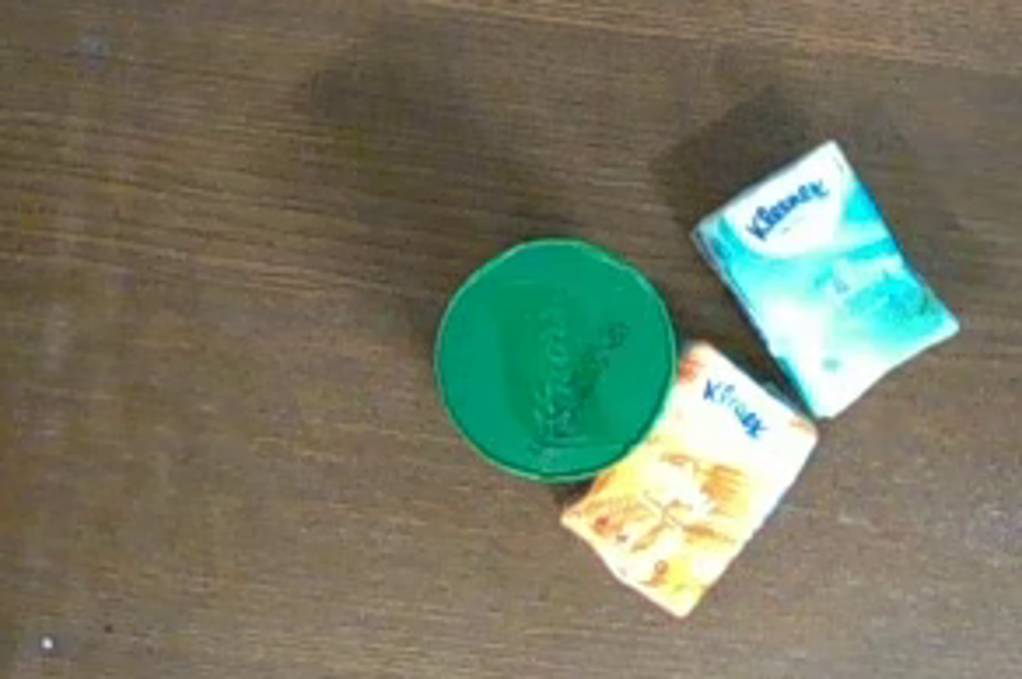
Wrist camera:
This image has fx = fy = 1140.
hey which is further back, the green lid at (x=558, y=348) or the teal packet at (x=799, y=246)

Of the green lid at (x=558, y=348) and the teal packet at (x=799, y=246), the more distant from the viewpoint is the teal packet.

How far does the teal packet at (x=799, y=246) extend at its longest? Measure in millimeters.

Along its longest axis, the teal packet at (x=799, y=246) measures 72 mm.

Could you tell me whether the green lid at (x=558, y=348) would fit into a gap 90 mm wide?

yes

Confirm or deny: the teal packet at (x=799, y=246) is wider than 100 mm.

no

